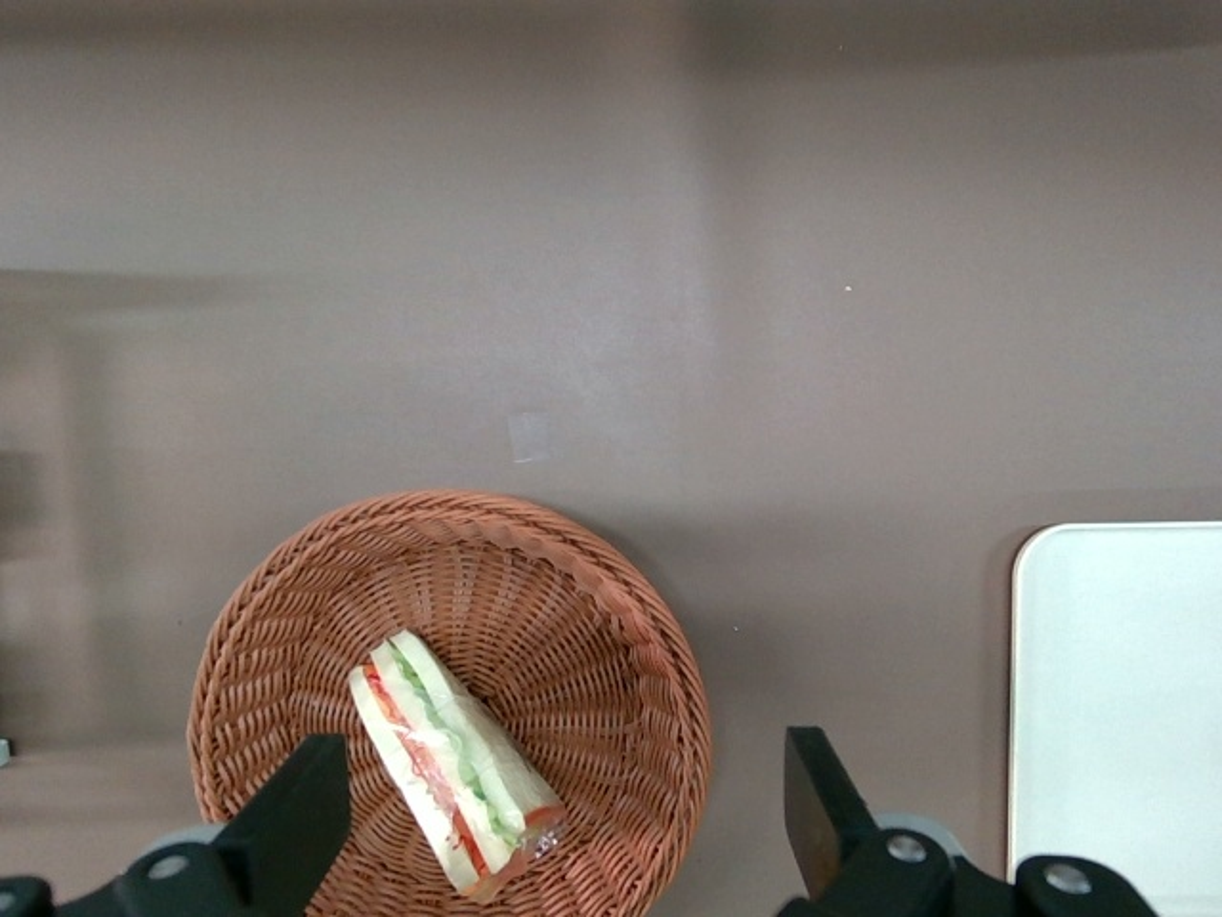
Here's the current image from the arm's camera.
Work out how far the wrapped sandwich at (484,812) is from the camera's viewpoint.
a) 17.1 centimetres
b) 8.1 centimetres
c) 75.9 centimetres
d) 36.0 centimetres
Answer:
d
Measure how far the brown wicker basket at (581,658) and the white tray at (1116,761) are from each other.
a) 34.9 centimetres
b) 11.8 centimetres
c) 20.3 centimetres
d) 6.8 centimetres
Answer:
a
